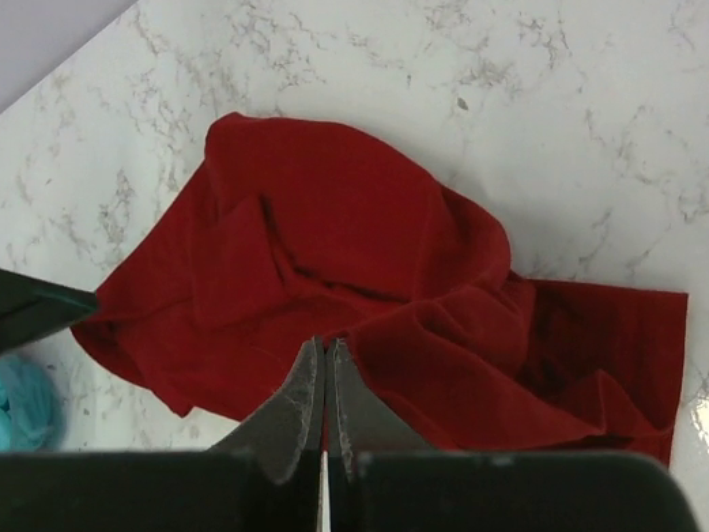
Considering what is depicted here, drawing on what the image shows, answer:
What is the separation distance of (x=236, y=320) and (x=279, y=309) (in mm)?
41

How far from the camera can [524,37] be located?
1.306ft

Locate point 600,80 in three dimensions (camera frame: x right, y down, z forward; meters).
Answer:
(0.166, -0.125, 0.365)

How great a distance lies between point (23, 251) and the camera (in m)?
0.69

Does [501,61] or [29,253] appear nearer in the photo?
[501,61]

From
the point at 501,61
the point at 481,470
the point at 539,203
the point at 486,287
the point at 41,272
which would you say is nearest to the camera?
the point at 481,470

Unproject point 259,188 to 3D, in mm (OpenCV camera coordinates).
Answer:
(-82, -67, 458)

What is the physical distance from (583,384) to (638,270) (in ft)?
0.29

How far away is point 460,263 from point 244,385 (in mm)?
220

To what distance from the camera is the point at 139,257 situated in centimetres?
54.8

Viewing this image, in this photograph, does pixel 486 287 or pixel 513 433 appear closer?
pixel 513 433

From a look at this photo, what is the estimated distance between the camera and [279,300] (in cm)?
42.0

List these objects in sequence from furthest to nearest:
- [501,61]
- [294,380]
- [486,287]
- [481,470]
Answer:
[501,61] > [486,287] > [294,380] > [481,470]

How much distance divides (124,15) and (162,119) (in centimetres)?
18.9

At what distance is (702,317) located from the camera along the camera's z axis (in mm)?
311

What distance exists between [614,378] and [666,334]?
38 millimetres

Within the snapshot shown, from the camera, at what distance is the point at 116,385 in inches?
21.55

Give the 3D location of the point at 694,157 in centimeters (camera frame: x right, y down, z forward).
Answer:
(20.6, -6.6, 32.9)

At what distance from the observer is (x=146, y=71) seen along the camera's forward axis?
62.3 cm

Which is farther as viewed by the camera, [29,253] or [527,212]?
[29,253]

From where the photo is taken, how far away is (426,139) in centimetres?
42.2

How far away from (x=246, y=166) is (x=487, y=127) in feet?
0.67

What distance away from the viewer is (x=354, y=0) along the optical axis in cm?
48.5
